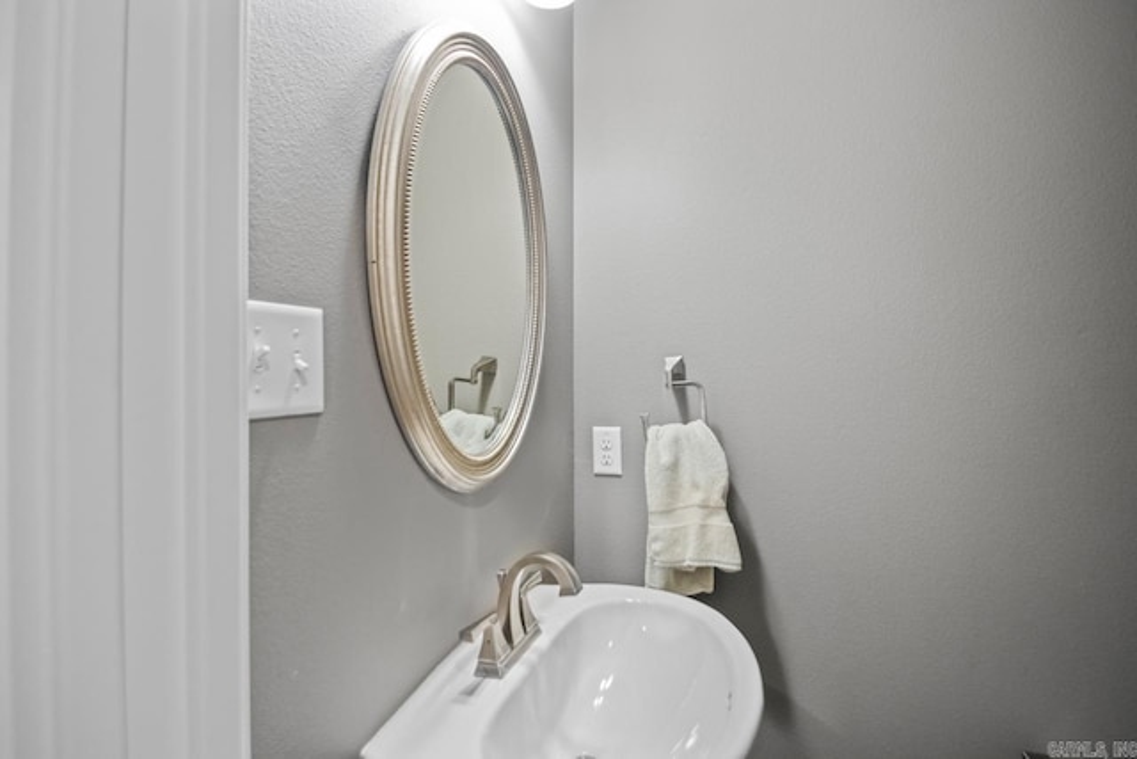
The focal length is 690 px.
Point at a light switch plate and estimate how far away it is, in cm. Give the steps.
Pixel: (285, 359)
Edge pixels: (283, 304), (286, 415)
Apparent span = √((286 - 283)² + (415 - 304)²) = 111 px
Real span ≈ 11.4 cm
Depth = focal length × real span / apparent span = 690 × 11.4 / 111 = 70.9 cm
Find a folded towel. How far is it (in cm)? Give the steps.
Pixel: (686, 509)
Edge pixels: (683, 425), (691, 594)
Apparent span = √((691 - 683)² + (594 - 425)²) = 169 px
Real span ≈ 33.6 cm
Depth = focal length × real span / apparent span = 690 × 33.6 / 169 = 137.2 cm
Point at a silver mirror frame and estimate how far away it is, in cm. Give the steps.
Pixel: (398, 253)
Edge pixels: (434, 25), (455, 491)
Apparent span = √((455 - 434)² + (491 - 25)²) = 466 px
Real span ≈ 61.3 cm
Depth = focal length × real span / apparent span = 690 × 61.3 / 466 = 90.8 cm
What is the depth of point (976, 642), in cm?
130.4
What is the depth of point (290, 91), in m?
0.739
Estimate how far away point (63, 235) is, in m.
0.559
